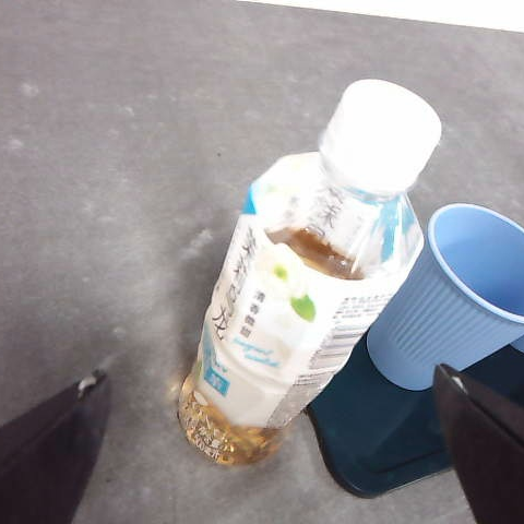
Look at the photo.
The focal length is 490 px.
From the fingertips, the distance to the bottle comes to 5.1 centimeters.
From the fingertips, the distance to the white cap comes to 7.0 centimeters.
